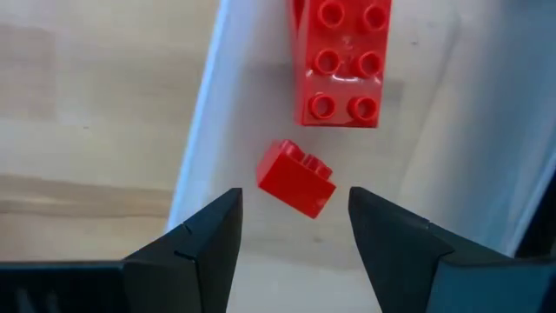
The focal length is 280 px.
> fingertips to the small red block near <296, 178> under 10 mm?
No.
